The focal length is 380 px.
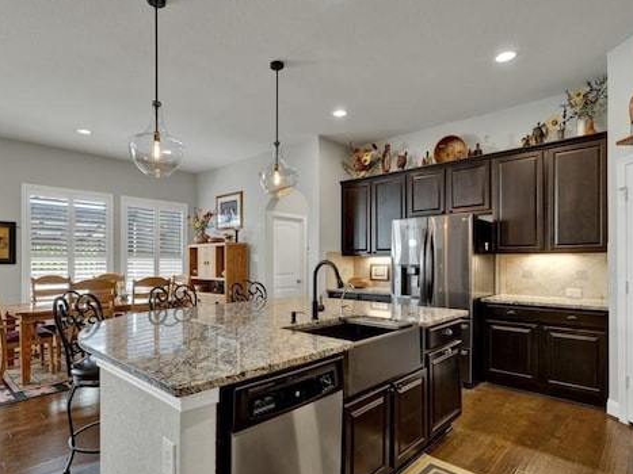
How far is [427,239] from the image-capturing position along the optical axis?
166 inches

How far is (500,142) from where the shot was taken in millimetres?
4486

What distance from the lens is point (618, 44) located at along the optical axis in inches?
125

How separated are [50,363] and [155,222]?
121 inches

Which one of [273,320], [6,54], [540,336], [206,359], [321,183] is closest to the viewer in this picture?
[206,359]

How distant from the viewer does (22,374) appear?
12.2ft

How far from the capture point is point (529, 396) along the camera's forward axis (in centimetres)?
365

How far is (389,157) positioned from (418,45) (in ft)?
7.79

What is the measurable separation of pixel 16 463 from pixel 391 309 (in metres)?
2.76

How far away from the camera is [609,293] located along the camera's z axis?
10.8 feet

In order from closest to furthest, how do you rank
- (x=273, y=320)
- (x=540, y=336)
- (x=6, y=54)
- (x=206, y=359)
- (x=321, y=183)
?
(x=206, y=359)
(x=273, y=320)
(x=6, y=54)
(x=540, y=336)
(x=321, y=183)

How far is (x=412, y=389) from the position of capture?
227 centimetres

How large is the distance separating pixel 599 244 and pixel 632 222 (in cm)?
48

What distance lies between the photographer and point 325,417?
1.66 metres

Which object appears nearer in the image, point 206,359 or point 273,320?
point 206,359

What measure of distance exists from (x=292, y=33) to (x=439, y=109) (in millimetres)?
2202

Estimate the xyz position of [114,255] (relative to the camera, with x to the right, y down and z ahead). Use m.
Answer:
(-3.36, 0.31, 6.08)

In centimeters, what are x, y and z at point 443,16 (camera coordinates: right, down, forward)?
(87, -151, 273)

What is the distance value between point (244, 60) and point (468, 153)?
2.78 m

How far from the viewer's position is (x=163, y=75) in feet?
11.2

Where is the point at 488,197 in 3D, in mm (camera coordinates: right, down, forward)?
(1874, -425, 4239)

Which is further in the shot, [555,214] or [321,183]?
[321,183]

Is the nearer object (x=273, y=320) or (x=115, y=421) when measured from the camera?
(x=115, y=421)
